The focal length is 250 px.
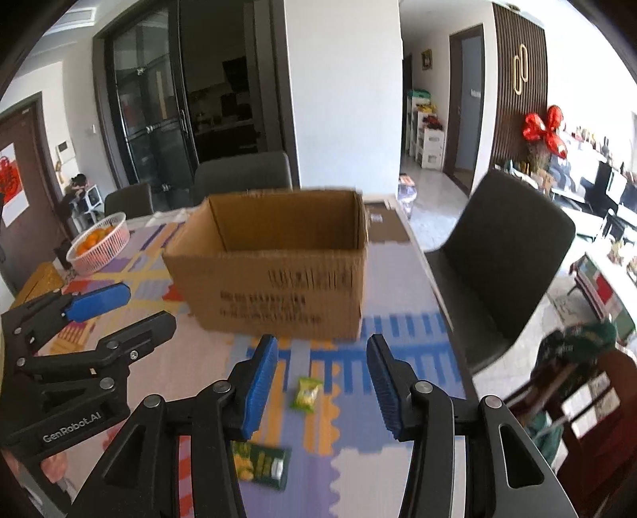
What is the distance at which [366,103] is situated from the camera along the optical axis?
1067mm

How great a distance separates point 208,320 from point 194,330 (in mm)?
53

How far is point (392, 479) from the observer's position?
181 mm

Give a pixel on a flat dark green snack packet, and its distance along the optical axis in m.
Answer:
(263, 465), 0.191 m

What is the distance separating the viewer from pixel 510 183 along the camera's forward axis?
1.672 ft

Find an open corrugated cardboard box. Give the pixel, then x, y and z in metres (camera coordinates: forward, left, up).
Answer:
[274,278], at (0.243, 0.048, -0.004)

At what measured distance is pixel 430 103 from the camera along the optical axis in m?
2.91

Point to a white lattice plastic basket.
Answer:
(99, 243)

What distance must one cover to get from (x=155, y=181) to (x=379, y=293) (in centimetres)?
200.4

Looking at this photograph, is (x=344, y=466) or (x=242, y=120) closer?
(x=344, y=466)

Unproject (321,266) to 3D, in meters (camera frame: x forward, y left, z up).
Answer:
(0.226, 0.000, 0.008)

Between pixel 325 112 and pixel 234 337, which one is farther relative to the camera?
pixel 325 112

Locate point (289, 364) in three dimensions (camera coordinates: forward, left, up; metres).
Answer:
(0.300, 0.042, -0.116)

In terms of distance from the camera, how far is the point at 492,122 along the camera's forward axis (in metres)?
1.56

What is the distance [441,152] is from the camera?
9.531 feet

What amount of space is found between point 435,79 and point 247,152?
303.8cm

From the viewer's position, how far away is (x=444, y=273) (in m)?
0.74

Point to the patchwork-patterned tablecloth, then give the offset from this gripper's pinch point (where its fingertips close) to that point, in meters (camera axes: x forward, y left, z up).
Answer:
[399, 330], offset (0.198, -0.107, -0.042)

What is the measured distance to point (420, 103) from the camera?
2961 millimetres

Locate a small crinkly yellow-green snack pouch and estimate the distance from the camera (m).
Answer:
(306, 393), 0.254 m

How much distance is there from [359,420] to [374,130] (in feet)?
4.47

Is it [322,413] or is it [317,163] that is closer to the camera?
[322,413]
